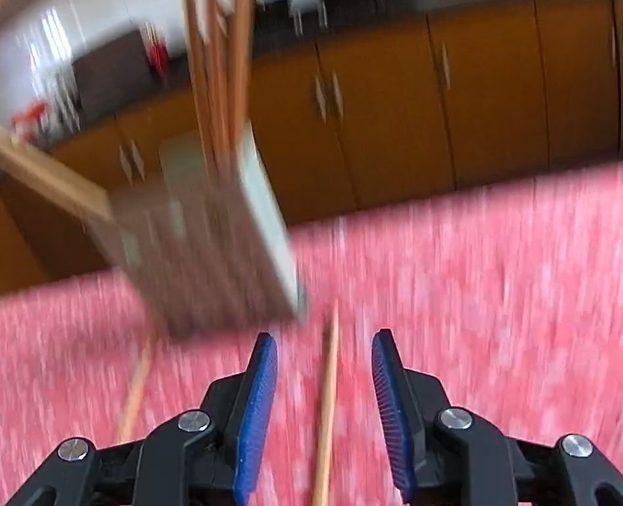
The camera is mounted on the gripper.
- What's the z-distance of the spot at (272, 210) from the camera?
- 11.6 inches
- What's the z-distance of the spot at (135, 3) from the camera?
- 59.7 inches
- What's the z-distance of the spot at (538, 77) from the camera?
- 47.0 inches
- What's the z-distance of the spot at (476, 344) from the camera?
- 10.1 inches
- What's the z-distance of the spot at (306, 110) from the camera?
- 51.0 inches
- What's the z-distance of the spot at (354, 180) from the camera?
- 56.9 inches
